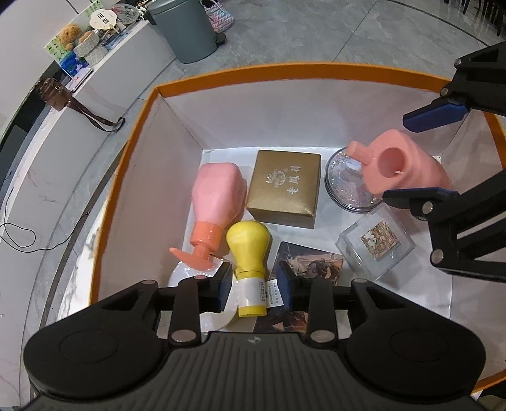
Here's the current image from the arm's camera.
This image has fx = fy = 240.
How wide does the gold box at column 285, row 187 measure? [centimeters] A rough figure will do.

About 6 cm, judging by the image.

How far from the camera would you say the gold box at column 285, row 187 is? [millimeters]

Somewhere near 194 mm.

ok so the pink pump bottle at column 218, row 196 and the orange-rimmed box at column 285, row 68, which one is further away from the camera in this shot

Farther: the pink pump bottle

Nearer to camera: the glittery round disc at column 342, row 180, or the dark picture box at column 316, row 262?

the dark picture box

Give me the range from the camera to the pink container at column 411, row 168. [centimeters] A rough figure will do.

Around 14 cm.

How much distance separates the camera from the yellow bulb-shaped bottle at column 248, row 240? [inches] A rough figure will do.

Estimated at 8 in.

